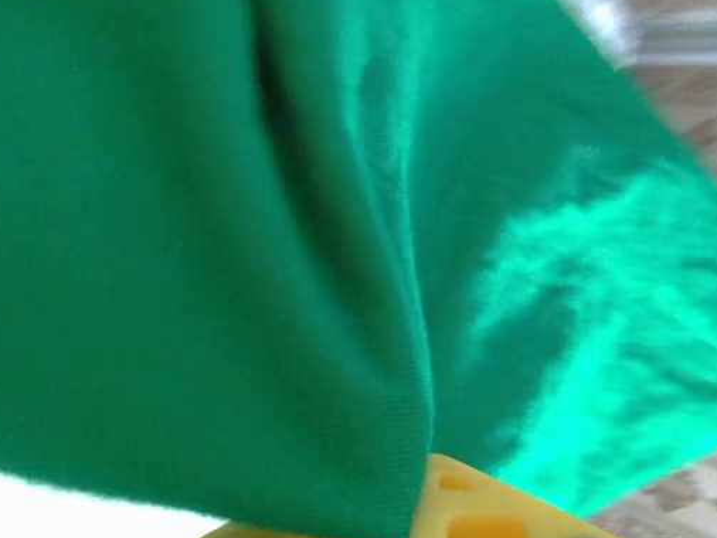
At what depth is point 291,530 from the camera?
68 millimetres

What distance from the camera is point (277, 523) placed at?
0.068 metres

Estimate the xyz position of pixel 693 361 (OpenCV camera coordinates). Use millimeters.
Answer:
(167, 46, 263)

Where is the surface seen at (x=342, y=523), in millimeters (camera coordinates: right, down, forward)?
(-2, 32, 69)

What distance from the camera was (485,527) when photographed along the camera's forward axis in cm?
7.0

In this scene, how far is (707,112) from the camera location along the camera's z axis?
0.651 meters

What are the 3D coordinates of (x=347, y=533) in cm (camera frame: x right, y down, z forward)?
(-0.1, 3.3, 6.7)

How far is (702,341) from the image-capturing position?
264mm

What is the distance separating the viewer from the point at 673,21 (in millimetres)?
659

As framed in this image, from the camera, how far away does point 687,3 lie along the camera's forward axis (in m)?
0.615

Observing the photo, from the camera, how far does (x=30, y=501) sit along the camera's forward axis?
24.5 cm

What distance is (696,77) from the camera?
2.184ft
